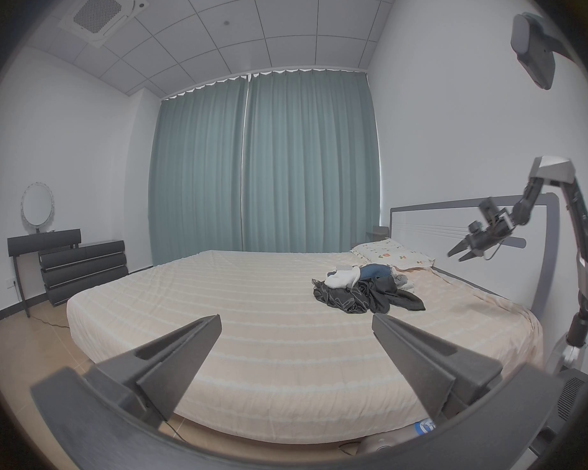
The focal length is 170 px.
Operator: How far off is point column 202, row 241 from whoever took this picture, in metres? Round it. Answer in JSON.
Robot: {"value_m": 2.1}
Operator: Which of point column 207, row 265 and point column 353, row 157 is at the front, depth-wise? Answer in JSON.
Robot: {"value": "point column 207, row 265"}
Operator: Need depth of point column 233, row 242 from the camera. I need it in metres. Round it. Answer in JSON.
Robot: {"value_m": 2.0}
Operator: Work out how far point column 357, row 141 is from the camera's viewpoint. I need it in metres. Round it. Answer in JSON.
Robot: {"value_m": 1.8}
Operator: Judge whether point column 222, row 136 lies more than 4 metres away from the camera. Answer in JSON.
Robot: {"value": false}
